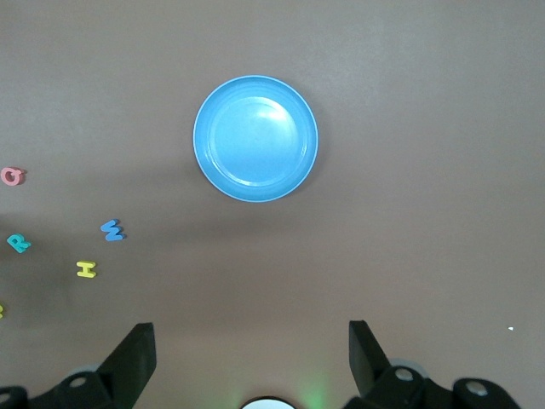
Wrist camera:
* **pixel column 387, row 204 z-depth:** 55.9 centimetres
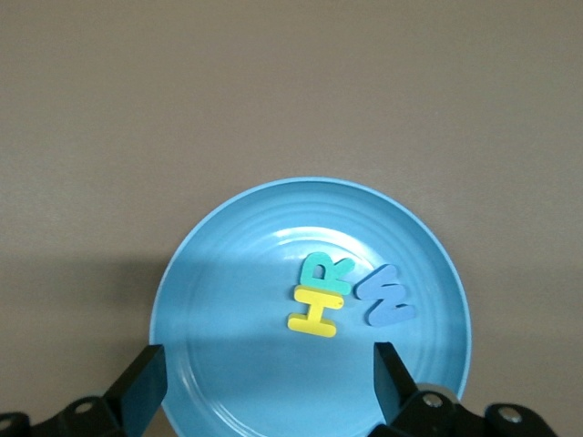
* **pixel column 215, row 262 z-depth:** 22.8 centimetres
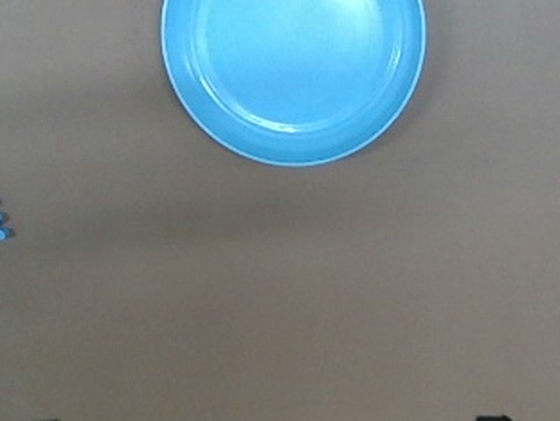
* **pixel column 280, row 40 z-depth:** 53.2 centimetres
